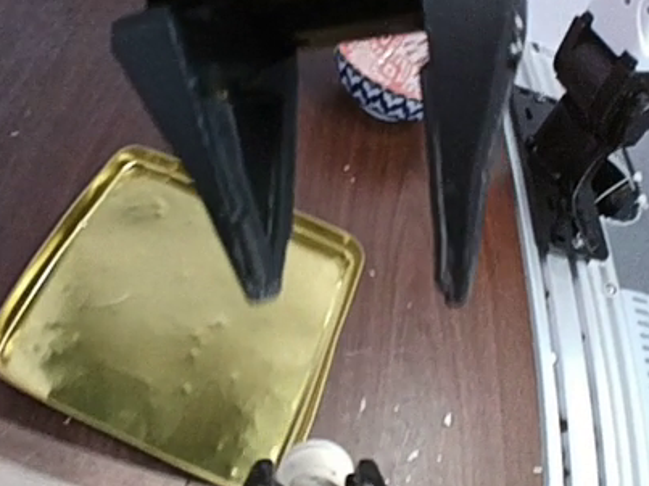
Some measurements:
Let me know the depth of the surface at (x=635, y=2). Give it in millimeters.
~294 millimeters
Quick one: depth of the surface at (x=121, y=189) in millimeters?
~334 millimeters
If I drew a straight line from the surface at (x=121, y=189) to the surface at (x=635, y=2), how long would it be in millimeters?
~362 millimeters
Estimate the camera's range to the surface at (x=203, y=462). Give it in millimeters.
~257 millimeters
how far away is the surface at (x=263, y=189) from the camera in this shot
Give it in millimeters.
~150 millimeters
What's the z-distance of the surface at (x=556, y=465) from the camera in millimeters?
~303 millimeters
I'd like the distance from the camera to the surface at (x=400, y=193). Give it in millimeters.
~396 millimeters
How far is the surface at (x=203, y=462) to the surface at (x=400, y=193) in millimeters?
~234 millimeters
